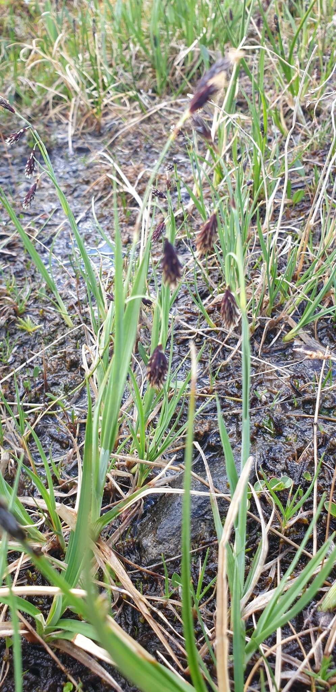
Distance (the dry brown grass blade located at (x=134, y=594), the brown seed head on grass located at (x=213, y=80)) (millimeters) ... 168
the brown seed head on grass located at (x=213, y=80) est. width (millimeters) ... 6
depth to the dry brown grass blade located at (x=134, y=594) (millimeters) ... 198
